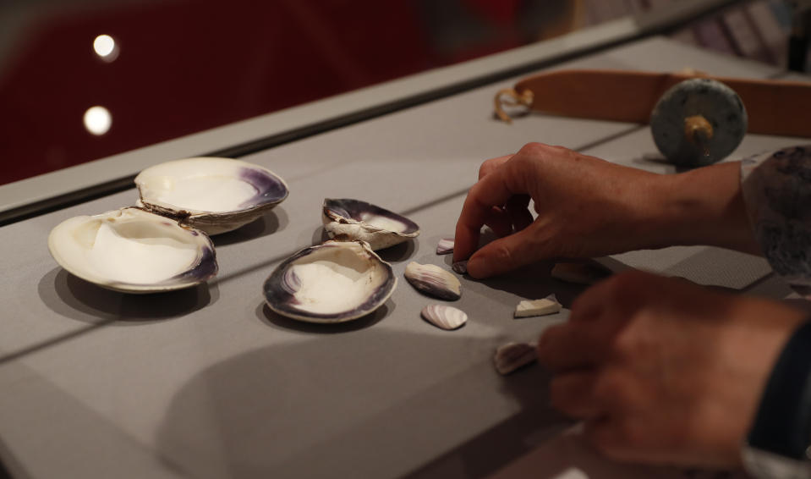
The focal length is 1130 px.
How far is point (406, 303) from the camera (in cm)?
64.2
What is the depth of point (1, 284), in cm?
65.6
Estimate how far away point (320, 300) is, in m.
0.622
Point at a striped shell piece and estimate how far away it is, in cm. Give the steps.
Location: (433, 281)
Edge pixels: (406, 268), (461, 294)
Size in the image = sqrt((461 - 406)^2 + (294 - 268)^2) = 61 px
True size: about 3.5 cm
Distance from the camera = focal length * true size / size in the image = 1130 * 3.5 / 61 = 64.8 cm
